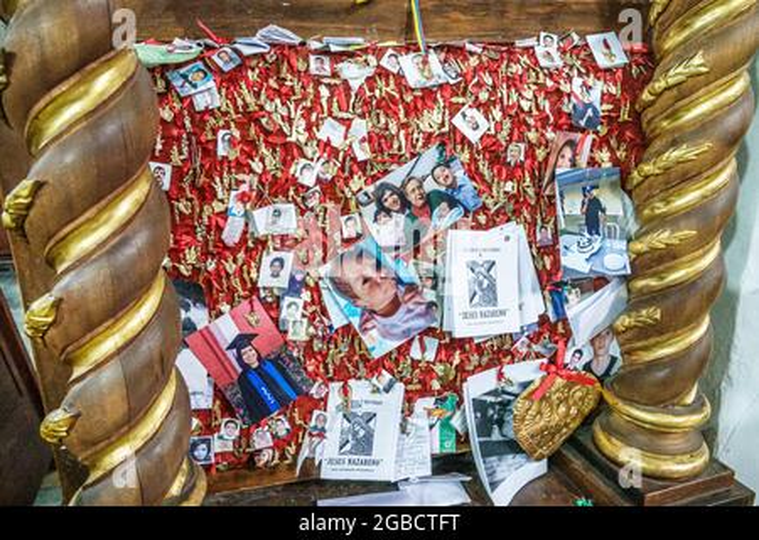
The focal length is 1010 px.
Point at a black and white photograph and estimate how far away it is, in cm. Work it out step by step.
Location: (500, 429)
Edges: (496, 368), (503, 505)
Span in the image = sqrt((503 - 496)^2 + (505 - 368)^2) = 137 px
Real span: about 18.9 cm
Distance = focal length * real span / span in the image = 1010 * 18.9 / 137 = 139.3 cm
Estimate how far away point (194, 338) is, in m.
1.271
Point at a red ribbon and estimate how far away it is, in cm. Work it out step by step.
Location: (560, 373)
Edges: (530, 397), (584, 373)
Span in the image = sqrt((584 - 530)^2 + (397 - 373)^2) = 59 px
Real span: about 8.2 cm
Distance = focal length * real span / span in the image = 1010 * 8.2 / 59 = 140.4 cm
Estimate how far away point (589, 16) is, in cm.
132.0
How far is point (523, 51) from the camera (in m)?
1.302
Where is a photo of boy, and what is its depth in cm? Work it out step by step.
Location: (378, 297)
Edges: (341, 253), (412, 336)
Span in the image = sqrt((412 - 341)^2 + (336 - 253)^2) = 109 px
Real span: about 14.3 cm
Distance = focal length * real span / span in the image = 1010 * 14.3 / 109 = 132.5 cm
